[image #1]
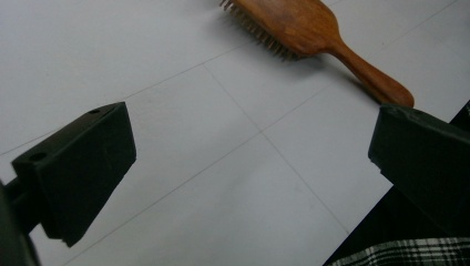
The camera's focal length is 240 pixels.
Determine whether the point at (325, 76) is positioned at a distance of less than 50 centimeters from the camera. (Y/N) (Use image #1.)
Y
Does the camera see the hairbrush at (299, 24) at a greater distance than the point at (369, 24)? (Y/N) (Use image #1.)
N
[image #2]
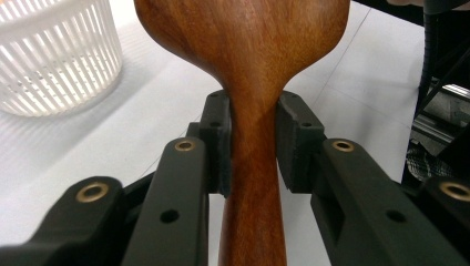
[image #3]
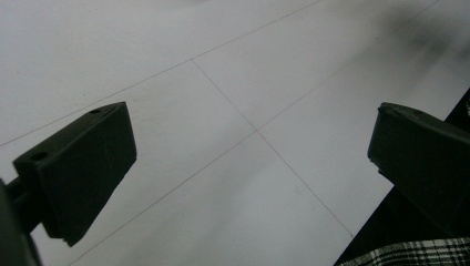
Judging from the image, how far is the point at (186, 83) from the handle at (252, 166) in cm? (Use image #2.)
Approx. 19.9 centimeters
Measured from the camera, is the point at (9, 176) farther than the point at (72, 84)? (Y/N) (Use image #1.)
N
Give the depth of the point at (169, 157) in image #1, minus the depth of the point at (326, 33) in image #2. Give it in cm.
9.8 centimeters
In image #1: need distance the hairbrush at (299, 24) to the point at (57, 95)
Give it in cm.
Approx. 22.7 centimeters
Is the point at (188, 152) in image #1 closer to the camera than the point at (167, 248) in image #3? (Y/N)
N
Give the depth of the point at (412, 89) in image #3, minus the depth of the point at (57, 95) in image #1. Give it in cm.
6.4 centimeters
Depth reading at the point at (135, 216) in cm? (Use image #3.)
Approx. 15.5 centimeters
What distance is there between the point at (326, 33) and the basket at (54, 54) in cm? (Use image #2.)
Approx. 19.1 centimeters
